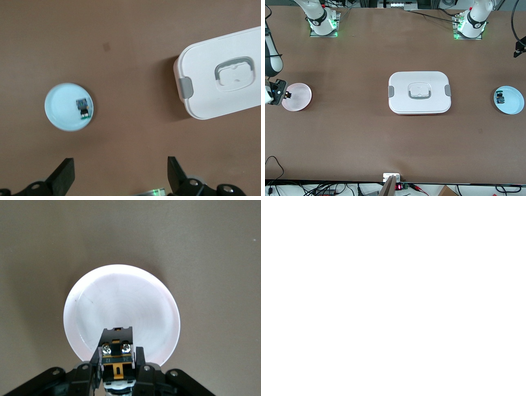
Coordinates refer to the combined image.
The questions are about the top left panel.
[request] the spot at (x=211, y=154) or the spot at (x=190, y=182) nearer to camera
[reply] spot at (x=190, y=182)
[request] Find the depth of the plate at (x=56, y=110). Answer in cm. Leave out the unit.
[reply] 61.8
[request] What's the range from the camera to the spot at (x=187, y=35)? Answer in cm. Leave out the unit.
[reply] 59.8
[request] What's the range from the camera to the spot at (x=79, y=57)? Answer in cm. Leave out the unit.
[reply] 59.1
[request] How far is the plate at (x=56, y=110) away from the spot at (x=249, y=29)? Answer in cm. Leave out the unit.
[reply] 70.3
